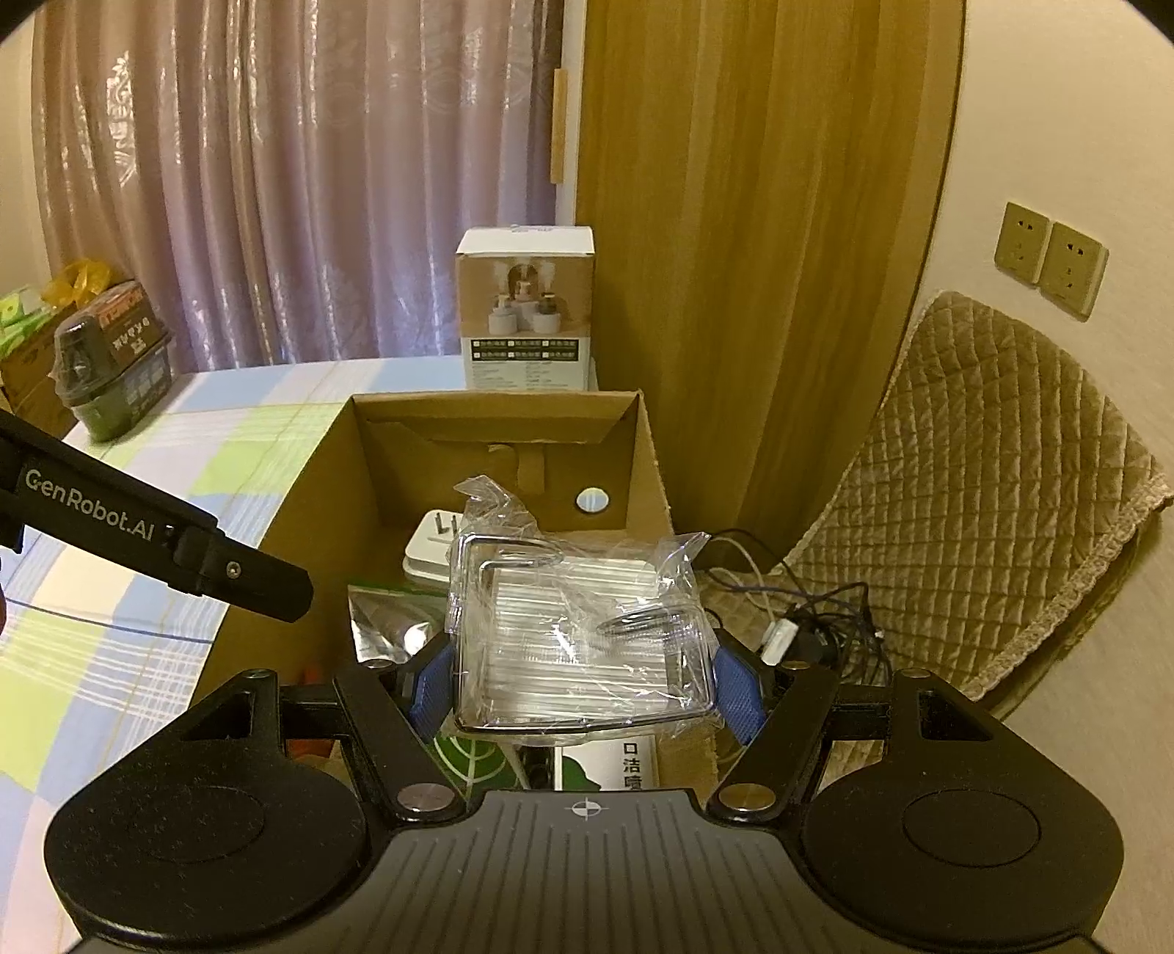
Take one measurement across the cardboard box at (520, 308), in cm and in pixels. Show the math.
Real size ≈ 13.1 cm
Opposite edges: (458, 308), (591, 308)
Size in pixels = 591 - 458 = 133 px
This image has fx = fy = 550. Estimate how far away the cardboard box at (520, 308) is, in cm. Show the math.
Depth = focal length * real size / size in pixels = 550 * 13.1 / 133 = 54.2 cm
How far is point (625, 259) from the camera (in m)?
0.637
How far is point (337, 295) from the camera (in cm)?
142.6
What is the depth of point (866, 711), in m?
0.079
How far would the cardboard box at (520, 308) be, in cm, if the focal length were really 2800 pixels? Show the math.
Depth = focal length * real size / size in pixels = 2800 * 13.1 / 133 = 275.8 cm
